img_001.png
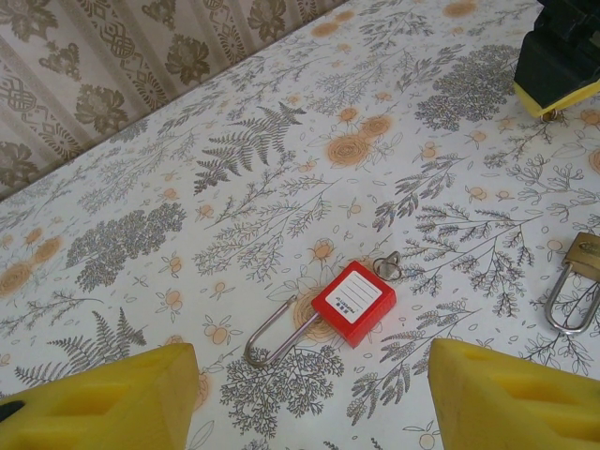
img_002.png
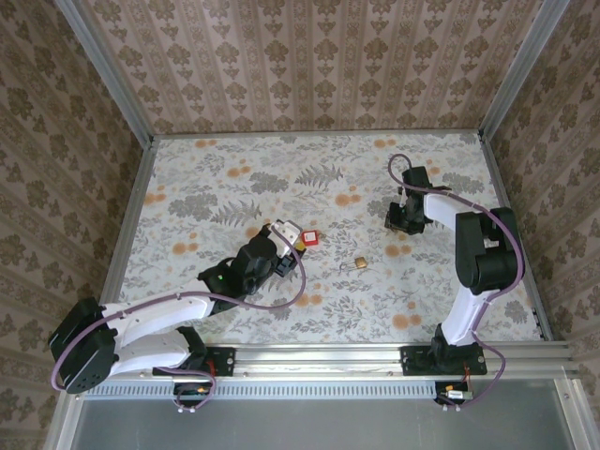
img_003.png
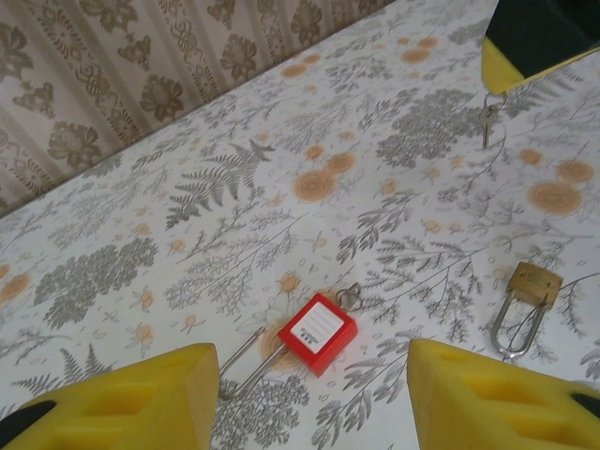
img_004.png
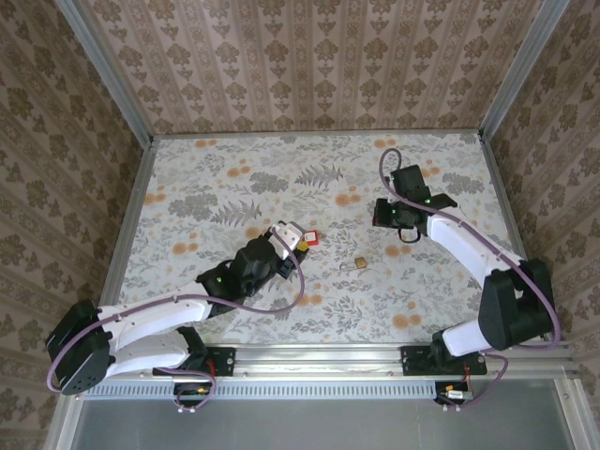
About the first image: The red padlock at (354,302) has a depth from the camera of 24.4 centimeters.
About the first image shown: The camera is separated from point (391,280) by 26.8 centimeters.
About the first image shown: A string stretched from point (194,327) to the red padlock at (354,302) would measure 13.0 centimeters.
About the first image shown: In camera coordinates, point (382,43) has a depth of 47.0 centimeters.
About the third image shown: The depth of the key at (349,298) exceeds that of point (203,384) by 19.8 centimeters.
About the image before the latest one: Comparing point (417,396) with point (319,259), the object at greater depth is point (319,259).
